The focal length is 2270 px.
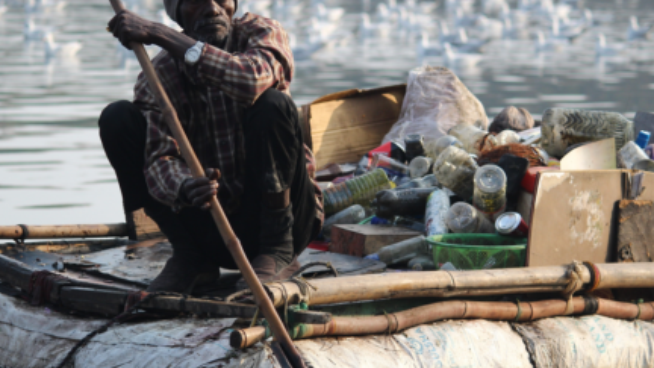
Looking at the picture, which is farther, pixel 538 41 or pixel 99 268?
pixel 538 41

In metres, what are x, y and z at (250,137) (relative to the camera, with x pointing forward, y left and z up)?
(8.02, 0.27, 0.17)

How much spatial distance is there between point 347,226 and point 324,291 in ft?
8.88

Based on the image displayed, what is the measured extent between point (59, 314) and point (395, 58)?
31.0 meters

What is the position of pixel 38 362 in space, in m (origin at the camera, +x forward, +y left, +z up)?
(8.16, 1.04, -0.64)

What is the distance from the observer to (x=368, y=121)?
1389 cm

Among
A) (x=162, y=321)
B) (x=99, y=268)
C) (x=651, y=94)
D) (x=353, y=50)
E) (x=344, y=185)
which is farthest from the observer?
(x=353, y=50)

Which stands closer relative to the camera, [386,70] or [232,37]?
[232,37]

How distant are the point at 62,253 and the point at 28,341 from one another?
97.6 inches

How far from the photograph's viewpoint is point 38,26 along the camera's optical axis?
45062 millimetres

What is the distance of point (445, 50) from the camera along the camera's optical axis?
39.1m

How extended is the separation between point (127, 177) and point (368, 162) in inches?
172

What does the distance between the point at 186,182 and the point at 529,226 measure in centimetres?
204

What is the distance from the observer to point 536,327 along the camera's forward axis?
875 cm

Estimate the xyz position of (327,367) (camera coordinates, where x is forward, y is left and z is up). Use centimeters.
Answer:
(746, 0, -60)

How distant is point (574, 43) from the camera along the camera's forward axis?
4558cm

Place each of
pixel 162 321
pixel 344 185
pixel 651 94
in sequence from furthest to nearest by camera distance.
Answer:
pixel 651 94 → pixel 344 185 → pixel 162 321

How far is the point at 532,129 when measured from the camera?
42.2ft

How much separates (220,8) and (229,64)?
54cm

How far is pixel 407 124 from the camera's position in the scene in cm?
1342

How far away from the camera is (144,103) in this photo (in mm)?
8226

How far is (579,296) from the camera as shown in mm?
9071

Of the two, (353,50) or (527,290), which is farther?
(353,50)
